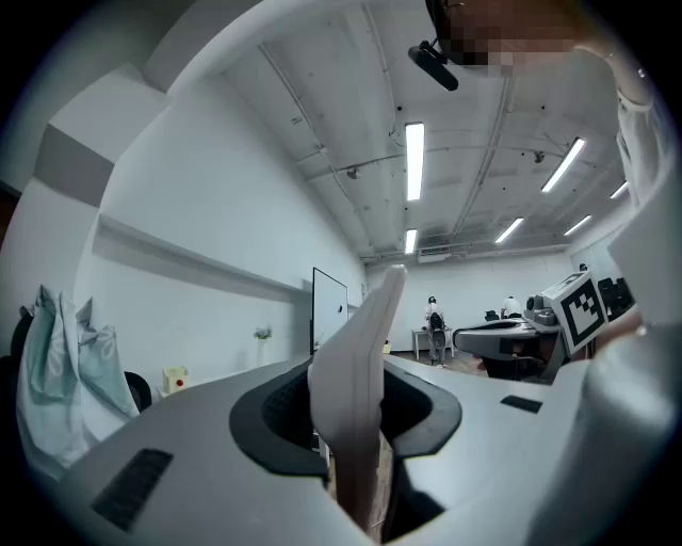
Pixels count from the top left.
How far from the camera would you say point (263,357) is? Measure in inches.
41.5in

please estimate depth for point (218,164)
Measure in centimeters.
88.5cm

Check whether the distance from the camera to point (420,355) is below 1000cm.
Yes

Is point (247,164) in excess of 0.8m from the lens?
Yes

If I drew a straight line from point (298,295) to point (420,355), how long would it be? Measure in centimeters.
423.9cm

